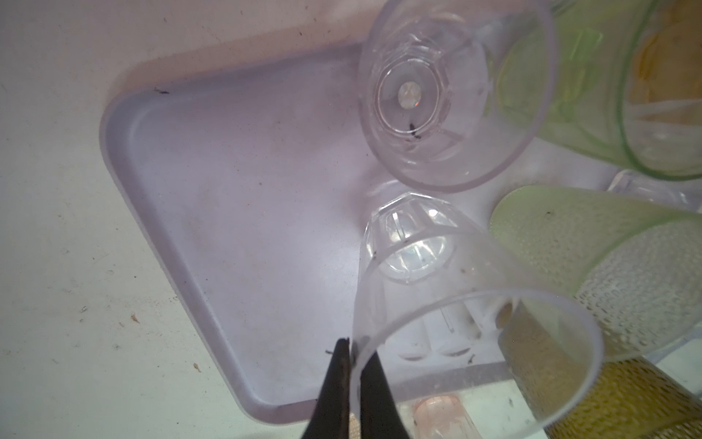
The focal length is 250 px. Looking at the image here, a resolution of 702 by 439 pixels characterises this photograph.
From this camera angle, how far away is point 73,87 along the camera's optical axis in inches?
5.25

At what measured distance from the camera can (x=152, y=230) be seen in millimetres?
157

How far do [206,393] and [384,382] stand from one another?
0.781ft

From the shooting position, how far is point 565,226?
116mm

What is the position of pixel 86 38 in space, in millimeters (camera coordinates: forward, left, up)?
(126, 137, 85)

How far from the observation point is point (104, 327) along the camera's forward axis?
192 mm

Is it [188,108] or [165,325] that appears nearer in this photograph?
[188,108]

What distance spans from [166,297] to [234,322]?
2.07 inches

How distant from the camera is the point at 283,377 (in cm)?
22.2

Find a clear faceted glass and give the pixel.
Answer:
[409,247]

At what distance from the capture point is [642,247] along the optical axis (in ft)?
0.325

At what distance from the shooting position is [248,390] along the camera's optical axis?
22.3 cm

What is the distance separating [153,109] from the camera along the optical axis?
0.136 metres

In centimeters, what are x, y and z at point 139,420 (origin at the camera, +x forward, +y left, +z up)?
(23.5, 20.4, -18.3)

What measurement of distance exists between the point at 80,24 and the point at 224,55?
7.0cm

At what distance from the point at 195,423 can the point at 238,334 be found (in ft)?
0.412

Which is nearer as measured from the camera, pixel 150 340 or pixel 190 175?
pixel 190 175
